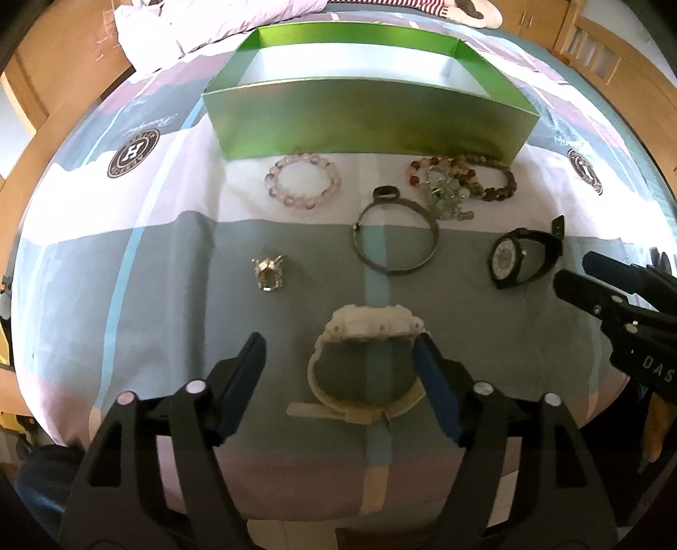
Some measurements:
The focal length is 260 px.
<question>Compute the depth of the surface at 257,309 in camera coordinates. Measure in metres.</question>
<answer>0.150 m</answer>
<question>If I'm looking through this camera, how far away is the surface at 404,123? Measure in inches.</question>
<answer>6.8 in</answer>
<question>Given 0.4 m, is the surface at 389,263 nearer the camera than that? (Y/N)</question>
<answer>Y</answer>
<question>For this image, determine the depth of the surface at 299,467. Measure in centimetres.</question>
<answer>11.3 cm</answer>
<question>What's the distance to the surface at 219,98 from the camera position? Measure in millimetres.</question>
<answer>140 mm</answer>
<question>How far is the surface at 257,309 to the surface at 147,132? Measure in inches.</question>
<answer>11.3 in</answer>
